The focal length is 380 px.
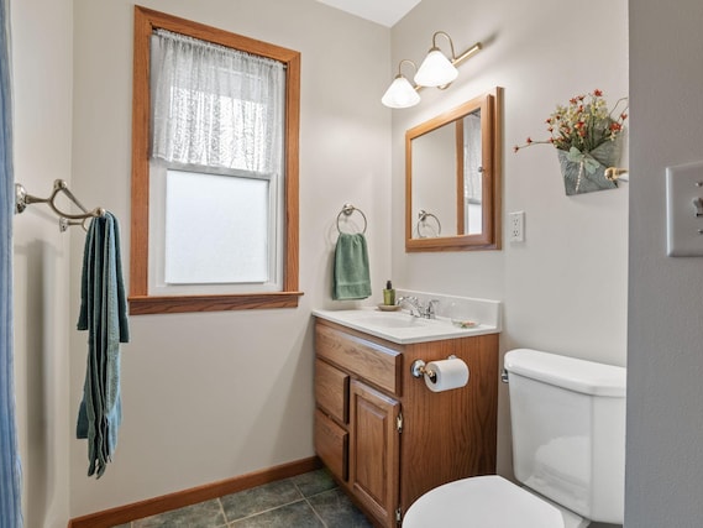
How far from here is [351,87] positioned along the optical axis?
7.35 feet

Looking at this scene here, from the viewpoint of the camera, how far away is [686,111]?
0.43 metres

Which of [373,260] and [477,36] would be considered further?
[373,260]

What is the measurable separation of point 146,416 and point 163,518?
47cm

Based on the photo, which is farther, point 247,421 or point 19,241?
point 247,421

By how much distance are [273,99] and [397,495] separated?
75.3 inches

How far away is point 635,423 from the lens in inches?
18.6

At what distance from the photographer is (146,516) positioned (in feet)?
5.77

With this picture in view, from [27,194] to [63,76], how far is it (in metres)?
0.79

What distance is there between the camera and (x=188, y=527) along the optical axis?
5.54 feet

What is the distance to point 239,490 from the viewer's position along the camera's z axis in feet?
6.32

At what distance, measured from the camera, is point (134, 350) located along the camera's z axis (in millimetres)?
1745

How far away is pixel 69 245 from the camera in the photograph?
1.61 metres

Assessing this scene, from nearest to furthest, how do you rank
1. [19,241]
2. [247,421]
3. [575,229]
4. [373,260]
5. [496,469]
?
1. [19,241]
2. [575,229]
3. [496,469]
4. [247,421]
5. [373,260]

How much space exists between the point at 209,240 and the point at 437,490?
1.46 m

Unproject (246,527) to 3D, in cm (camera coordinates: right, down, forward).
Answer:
(-45, 113, 167)

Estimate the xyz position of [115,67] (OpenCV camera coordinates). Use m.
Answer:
(-1.03, -0.86, 1.71)

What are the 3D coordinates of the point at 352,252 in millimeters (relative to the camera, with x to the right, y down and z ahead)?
(9, -63, 2169)

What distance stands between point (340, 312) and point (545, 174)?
1222 mm

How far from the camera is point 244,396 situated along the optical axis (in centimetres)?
195

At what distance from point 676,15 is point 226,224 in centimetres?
182

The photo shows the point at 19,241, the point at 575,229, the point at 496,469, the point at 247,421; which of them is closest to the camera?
the point at 19,241

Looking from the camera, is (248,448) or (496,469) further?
(248,448)
